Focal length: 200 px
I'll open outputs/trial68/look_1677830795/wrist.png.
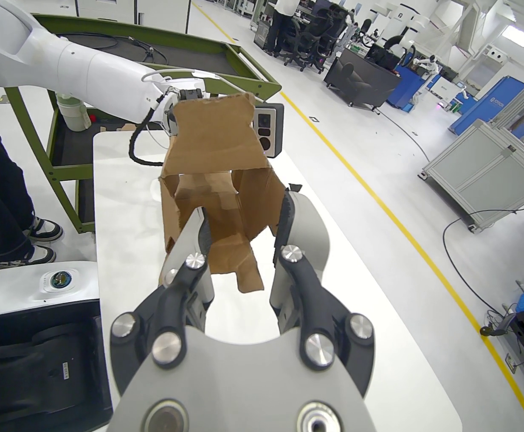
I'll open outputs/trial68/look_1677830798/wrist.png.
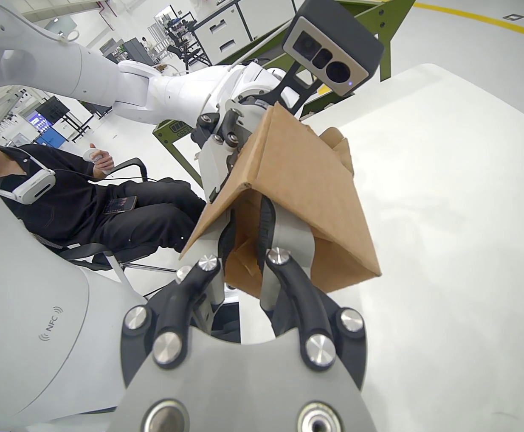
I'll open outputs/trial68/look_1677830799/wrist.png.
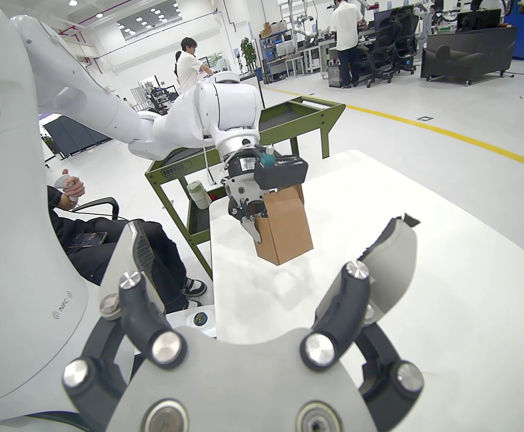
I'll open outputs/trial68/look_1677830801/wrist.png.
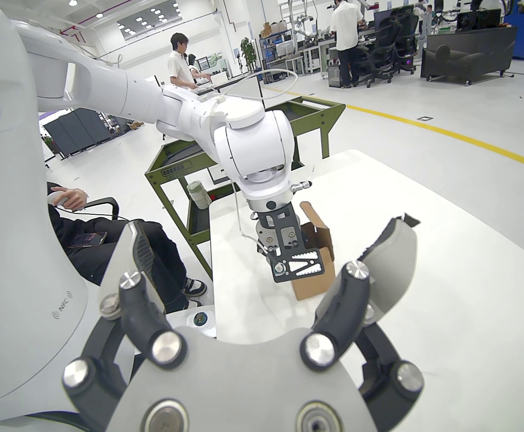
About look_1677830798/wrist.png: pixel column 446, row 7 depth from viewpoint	6 ft
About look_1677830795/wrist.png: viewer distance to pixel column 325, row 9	11 ft
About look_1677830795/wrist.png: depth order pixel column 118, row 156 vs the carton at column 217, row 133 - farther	pixel column 118, row 156
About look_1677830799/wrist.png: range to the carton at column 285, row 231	1 ft
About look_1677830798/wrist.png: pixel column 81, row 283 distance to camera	1 ft
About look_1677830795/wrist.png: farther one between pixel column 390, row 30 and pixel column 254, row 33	pixel column 254, row 33
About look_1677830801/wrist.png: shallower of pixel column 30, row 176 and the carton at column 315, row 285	pixel column 30, row 176
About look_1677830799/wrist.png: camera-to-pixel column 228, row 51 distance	18 ft
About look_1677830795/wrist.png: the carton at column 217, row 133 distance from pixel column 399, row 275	6 ft
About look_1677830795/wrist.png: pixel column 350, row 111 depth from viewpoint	11 ft
